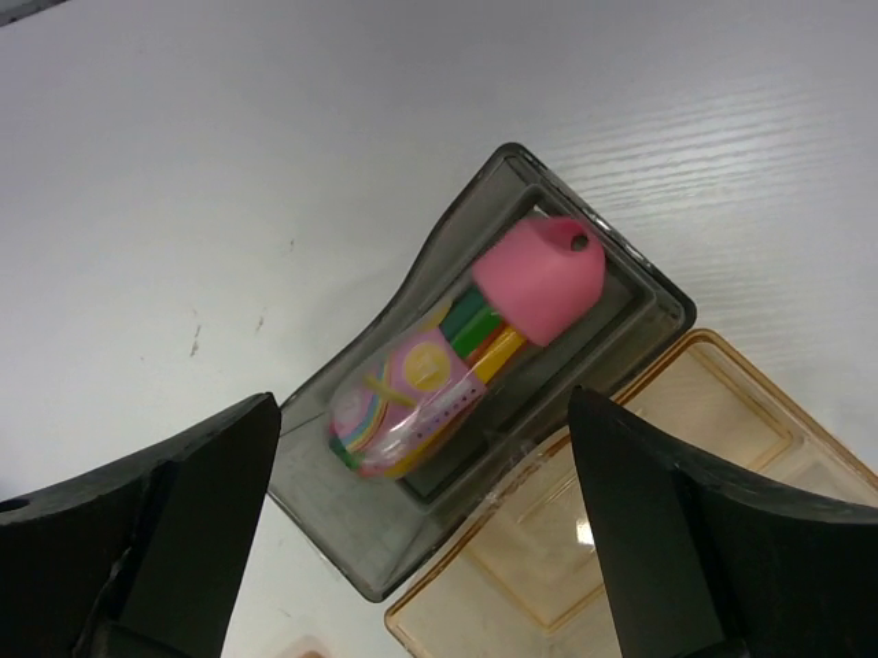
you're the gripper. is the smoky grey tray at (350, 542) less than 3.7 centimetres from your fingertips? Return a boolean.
false

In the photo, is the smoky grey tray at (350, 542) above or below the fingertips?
below

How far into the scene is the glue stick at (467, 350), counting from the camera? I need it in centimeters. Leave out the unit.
19.6

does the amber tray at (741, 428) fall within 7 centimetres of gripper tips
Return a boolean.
false

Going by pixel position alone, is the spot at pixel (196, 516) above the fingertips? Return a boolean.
false

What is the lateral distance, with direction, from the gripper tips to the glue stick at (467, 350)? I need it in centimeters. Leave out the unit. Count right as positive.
1.5

